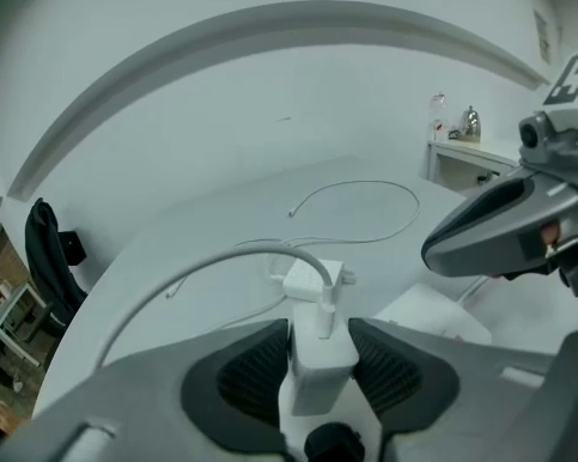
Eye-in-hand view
Q: Out of the spot at (366, 237) and the charger near (322, 363), which one is the farther away?
A: The spot at (366, 237) is deeper.
Q: The spot at (379, 239) is how far from the camera?
A: Close to 27.0cm.
Q: Estimate the real-world distance between the spot at (379, 239) and the charger near (322, 363).
A: That's roughly 24.3cm.
Q: what is distance of the spot at (413, 271) to the camera
A: About 19.9cm from the camera.
Q: Depth check: which is nearer the camera, the spot at (469, 253) or the spot at (353, 390)?
A: The closer one is the spot at (469, 253).
Q: What depth would a depth sensor at the camera report for the spot at (478, 205)?
A: 9.2cm.
Q: what is distance between the spot at (366, 237) and the spot at (353, 390)
A: My estimate is 22.5cm.
Q: what is distance of the spot at (442, 165) to the camera
A: Maybe 89.2cm.
